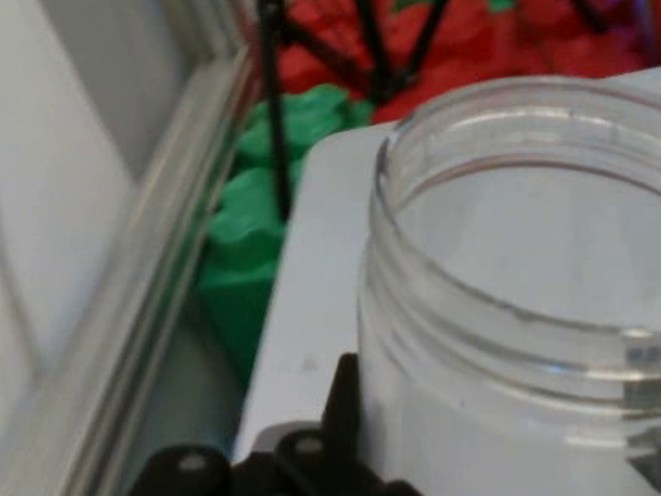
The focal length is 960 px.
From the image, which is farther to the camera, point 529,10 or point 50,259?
point 529,10

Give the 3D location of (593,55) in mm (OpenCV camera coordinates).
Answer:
(252, -185, 926)

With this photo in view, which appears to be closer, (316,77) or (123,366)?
(123,366)

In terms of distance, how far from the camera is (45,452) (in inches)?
25.52

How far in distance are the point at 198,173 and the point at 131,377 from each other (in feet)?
0.876

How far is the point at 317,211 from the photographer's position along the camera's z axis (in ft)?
2.487

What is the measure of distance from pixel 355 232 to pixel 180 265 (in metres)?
0.198

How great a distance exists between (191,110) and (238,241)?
8.14 inches

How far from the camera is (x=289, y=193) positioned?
84.5 cm

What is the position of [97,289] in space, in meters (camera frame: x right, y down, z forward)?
(-0.190, 0.034, 0.788)

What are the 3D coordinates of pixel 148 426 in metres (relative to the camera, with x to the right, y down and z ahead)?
(-0.160, 0.158, 0.855)

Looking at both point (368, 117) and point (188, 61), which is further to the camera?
point (188, 61)

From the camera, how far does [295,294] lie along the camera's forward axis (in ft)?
2.246

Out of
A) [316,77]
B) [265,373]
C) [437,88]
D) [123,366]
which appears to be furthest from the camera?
[316,77]

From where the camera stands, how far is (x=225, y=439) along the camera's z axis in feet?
3.294

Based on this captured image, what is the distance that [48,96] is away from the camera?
0.818 m

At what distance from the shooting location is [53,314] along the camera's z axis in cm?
77.0

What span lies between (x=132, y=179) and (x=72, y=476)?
0.367 meters

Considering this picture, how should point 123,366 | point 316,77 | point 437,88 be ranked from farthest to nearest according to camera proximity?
point 316,77
point 437,88
point 123,366

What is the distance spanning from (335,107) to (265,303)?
0.774ft

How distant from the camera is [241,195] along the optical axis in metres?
0.911

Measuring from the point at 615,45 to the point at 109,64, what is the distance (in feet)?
1.594

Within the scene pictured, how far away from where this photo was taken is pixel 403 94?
964 mm
